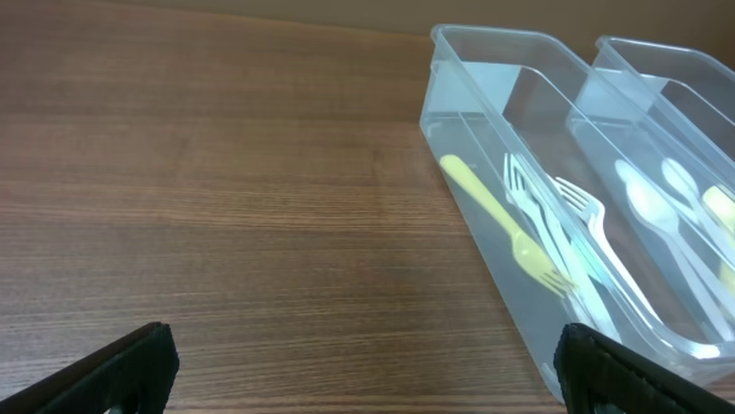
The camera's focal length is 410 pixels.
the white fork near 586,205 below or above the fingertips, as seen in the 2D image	Above.
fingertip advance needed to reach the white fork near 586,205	26 centimeters.
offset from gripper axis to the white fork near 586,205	Right 20 centimeters / down 9 centimeters.
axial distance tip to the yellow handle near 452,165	26 centimeters.
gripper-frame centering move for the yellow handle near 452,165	Right 7 centimeters / down 6 centimeters.
